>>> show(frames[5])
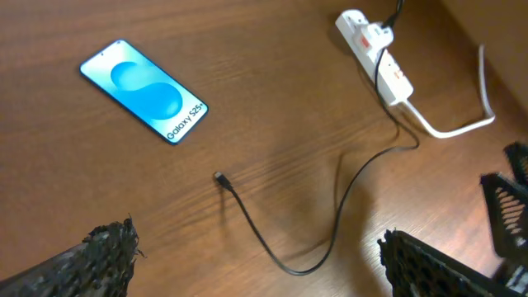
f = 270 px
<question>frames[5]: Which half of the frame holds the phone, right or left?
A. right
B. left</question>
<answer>B.</answer>
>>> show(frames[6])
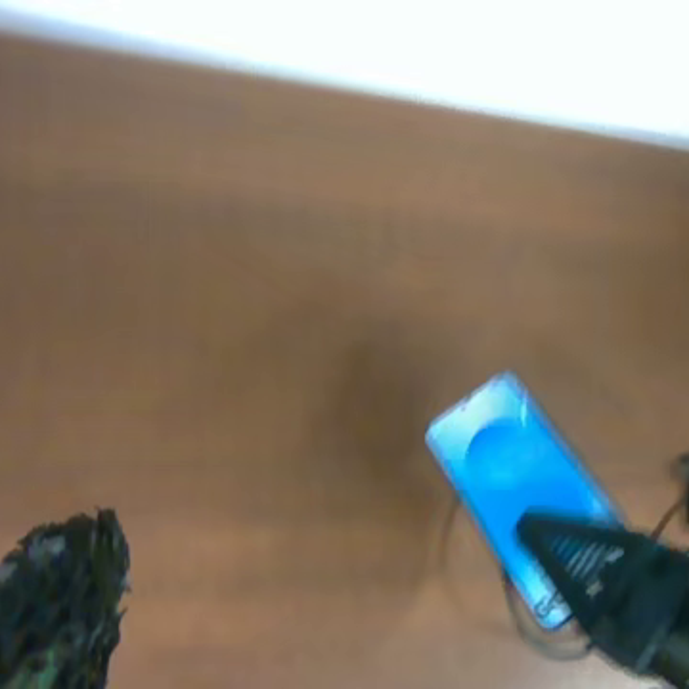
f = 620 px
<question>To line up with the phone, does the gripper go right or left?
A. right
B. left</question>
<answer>A.</answer>
